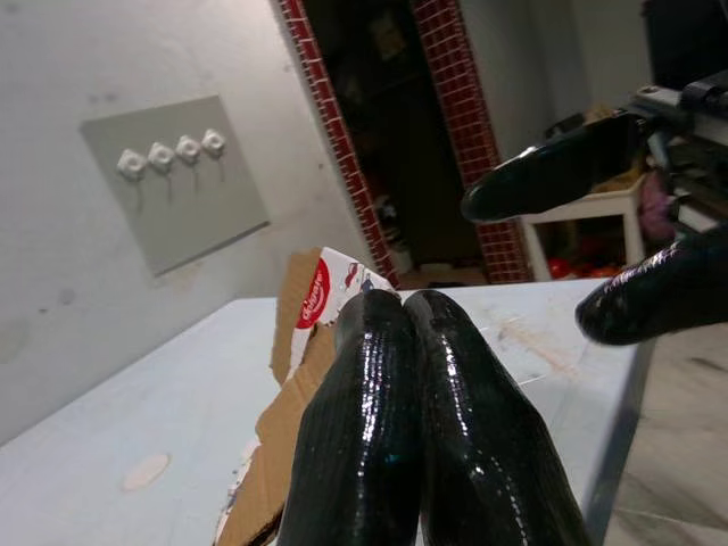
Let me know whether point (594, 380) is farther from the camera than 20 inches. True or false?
False

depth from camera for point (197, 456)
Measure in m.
Depth: 0.448 metres.

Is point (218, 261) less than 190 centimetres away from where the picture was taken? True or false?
True

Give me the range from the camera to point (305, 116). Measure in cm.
Somewhere near 114.6 centimetres.

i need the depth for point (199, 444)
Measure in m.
The depth is 0.471 metres.

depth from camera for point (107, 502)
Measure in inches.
Its depth is about 17.1 inches.

